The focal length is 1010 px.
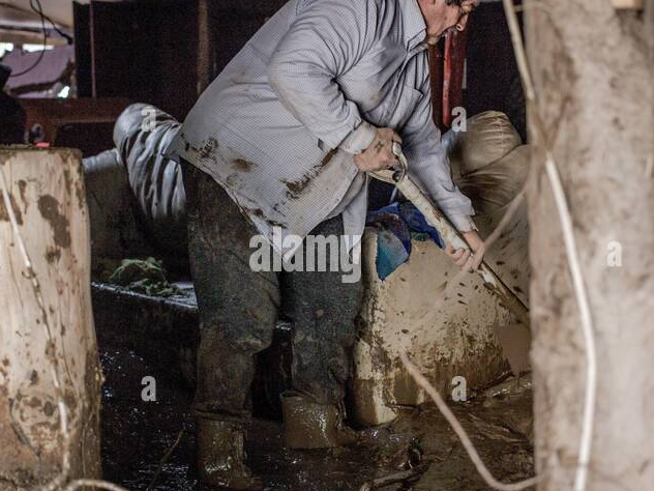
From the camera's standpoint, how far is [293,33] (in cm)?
405

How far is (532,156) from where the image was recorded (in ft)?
8.26

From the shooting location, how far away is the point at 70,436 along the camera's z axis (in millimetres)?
3279

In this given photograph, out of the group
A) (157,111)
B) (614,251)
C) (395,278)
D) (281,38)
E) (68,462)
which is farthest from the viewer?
(157,111)

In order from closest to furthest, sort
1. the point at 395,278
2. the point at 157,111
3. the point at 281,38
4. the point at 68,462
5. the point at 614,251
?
the point at 614,251, the point at 68,462, the point at 281,38, the point at 395,278, the point at 157,111

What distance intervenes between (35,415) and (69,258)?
531 mm

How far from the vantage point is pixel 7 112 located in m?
7.32

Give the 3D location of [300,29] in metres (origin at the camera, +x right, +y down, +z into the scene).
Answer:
(-0.11, -0.85, 4.03)

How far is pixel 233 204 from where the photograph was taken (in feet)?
14.6

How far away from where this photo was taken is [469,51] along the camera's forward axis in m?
6.93

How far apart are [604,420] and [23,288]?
1887 mm

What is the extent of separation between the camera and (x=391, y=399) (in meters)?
5.08

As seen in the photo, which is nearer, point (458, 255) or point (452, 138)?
point (458, 255)

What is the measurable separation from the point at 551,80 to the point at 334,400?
2.72 meters

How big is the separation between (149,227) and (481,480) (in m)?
3.10

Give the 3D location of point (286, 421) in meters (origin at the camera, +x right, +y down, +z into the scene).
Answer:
(-0.20, 0.87, 4.92)

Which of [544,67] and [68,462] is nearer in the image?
[544,67]

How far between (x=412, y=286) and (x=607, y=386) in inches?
106

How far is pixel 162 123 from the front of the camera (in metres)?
6.72

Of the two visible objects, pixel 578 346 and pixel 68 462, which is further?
pixel 68 462

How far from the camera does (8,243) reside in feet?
10.6

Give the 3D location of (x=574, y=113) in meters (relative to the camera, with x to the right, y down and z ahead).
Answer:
(0.59, -0.31, 2.43)

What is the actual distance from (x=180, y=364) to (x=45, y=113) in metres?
3.17
